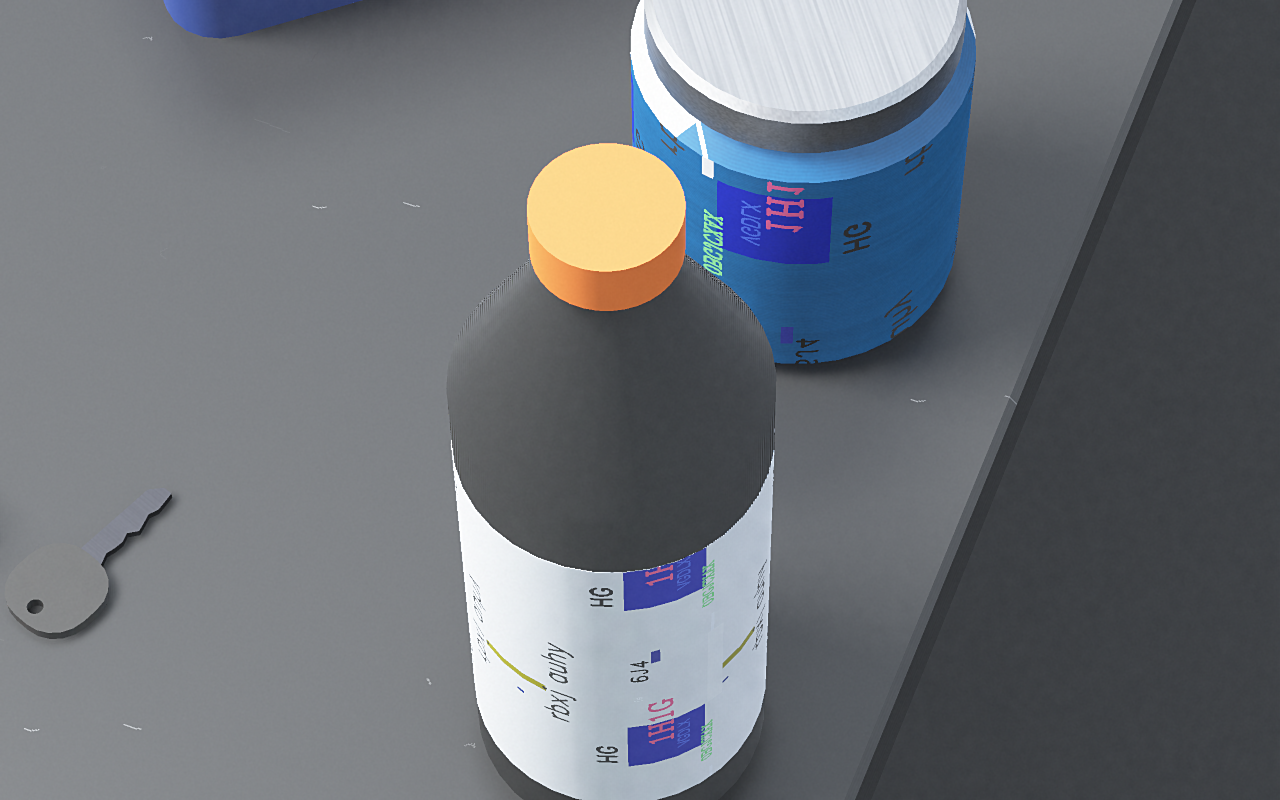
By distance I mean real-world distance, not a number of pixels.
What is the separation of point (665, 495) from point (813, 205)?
0.143 metres

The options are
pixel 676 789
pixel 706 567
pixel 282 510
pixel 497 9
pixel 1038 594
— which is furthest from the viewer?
pixel 1038 594

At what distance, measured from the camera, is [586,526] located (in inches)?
28.79

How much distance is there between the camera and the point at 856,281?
0.881m

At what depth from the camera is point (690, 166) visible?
0.856m

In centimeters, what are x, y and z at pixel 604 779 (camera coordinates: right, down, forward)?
(-0.8, 8.4, 82.2)

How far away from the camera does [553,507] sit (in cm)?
73.0

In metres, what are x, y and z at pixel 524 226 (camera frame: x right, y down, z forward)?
(-0.029, -0.044, 0.938)

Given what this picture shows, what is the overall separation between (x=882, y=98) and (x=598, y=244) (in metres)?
0.158

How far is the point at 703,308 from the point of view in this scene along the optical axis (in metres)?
0.723

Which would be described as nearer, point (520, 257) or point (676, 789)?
point (676, 789)

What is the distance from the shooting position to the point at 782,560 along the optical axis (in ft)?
2.898

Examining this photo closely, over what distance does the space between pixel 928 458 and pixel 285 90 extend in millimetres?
199

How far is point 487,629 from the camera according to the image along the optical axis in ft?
2.607

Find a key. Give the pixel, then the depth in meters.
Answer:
(75,574), 0.880 meters

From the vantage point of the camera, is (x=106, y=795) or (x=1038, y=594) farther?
(x=1038, y=594)

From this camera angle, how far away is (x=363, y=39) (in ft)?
3.188

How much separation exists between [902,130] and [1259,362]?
2.681ft
